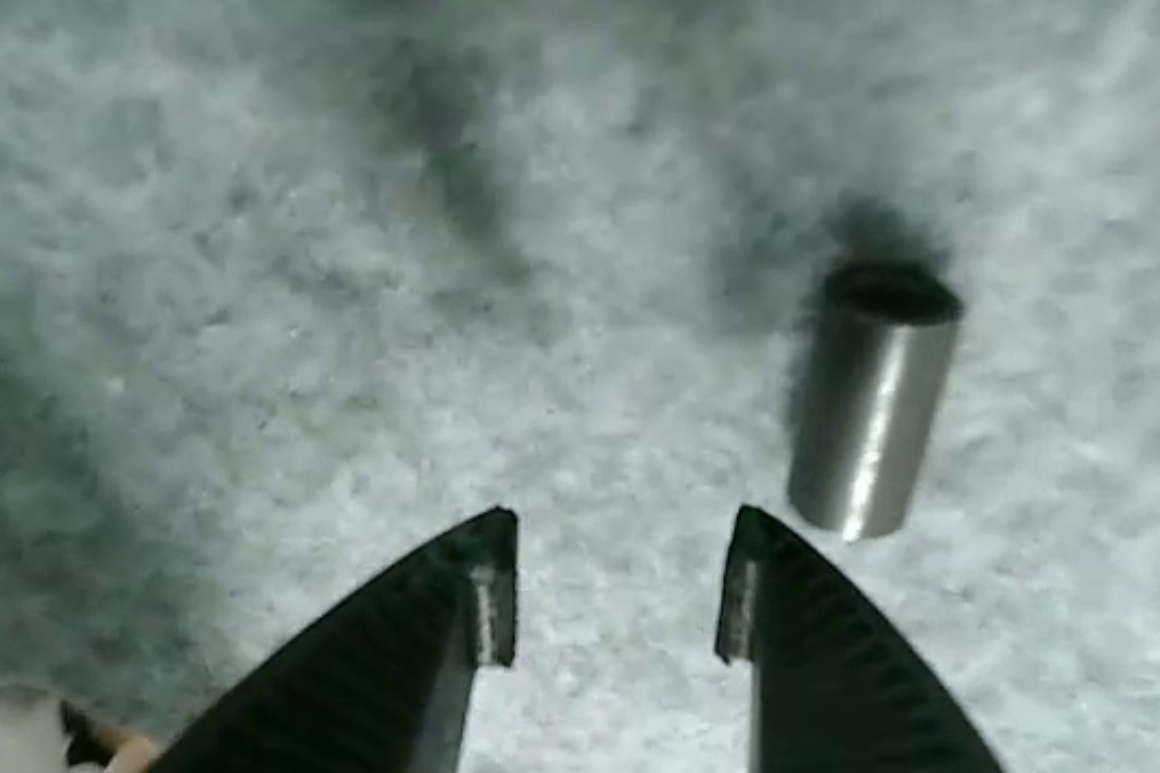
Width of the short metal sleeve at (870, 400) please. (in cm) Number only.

1.9

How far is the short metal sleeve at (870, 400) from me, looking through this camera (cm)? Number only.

12.7

